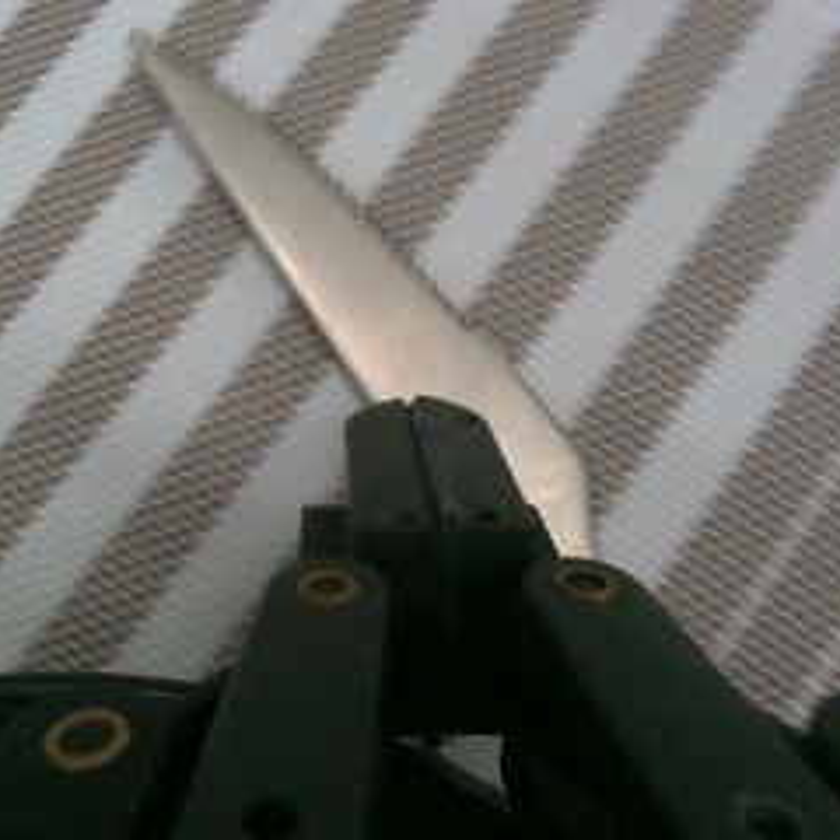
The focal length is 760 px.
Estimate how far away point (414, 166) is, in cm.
12.2
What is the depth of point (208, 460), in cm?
11.4
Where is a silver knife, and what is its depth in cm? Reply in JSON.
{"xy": [414, 355], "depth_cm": 9.5}
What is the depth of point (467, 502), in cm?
7.8
